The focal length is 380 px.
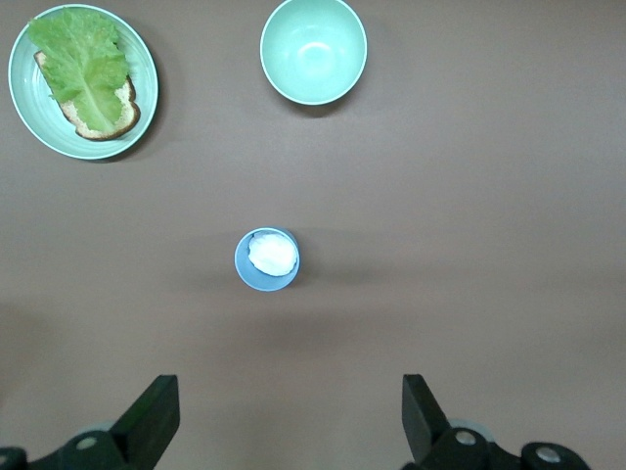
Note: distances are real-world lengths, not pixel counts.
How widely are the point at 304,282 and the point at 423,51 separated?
1.215 feet

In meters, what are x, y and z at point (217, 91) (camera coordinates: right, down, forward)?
(-0.140, -0.209, 0.535)

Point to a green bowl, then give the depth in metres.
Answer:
[313,48], 0.520 metres

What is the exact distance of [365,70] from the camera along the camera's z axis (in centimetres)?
53.0

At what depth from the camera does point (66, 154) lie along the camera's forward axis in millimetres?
529

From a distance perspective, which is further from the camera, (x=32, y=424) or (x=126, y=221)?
(x=32, y=424)

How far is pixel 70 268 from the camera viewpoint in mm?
572

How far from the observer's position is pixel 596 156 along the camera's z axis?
21.47 inches

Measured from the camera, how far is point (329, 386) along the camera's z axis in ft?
1.960

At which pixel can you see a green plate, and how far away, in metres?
(148, 59), 0.514 metres

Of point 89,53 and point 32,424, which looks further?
point 32,424

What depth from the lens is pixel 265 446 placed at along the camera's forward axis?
0.613m

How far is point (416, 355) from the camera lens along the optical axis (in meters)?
0.589

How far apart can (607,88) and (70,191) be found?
0.788 metres

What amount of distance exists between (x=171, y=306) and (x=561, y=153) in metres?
0.623

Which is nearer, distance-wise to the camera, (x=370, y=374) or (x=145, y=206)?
(x=145, y=206)

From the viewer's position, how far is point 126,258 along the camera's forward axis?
1.869ft

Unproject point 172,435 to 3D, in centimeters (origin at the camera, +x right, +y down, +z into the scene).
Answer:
(-5.4, 7.4, 14.1)

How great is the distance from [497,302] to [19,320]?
740mm
